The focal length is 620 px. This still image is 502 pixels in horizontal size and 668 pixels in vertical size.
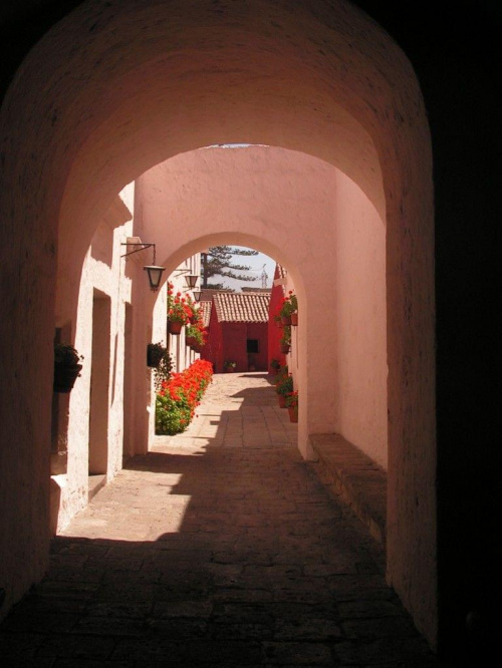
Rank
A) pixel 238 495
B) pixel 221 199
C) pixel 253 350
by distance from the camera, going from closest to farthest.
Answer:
pixel 238 495 < pixel 221 199 < pixel 253 350

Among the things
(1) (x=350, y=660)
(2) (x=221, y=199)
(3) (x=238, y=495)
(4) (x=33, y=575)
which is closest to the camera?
(1) (x=350, y=660)

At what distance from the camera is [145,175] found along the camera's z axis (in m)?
8.80

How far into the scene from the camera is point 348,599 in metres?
3.23

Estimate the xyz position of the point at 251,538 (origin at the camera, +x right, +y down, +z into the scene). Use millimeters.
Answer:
(4, 1510, 4574)

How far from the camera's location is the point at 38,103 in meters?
2.83

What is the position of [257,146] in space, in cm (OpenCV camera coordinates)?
(9, -272, 898)

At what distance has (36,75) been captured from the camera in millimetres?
2672

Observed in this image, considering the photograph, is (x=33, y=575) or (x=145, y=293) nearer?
(x=33, y=575)

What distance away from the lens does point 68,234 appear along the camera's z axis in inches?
183

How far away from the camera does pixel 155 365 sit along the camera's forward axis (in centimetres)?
904

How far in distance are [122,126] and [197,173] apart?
15.4ft

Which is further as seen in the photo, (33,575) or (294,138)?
(294,138)

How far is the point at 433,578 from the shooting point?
251cm

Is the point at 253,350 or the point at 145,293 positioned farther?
the point at 253,350

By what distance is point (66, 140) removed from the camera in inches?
134

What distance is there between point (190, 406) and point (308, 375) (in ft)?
12.7

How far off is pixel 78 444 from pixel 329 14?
13.2ft

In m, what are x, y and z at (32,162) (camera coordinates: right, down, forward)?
(-1.04, -0.82, 2.95)

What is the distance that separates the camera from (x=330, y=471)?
6.70 m

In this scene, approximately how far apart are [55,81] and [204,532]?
10.9ft

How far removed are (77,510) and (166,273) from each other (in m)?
4.60

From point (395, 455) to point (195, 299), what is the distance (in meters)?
16.1
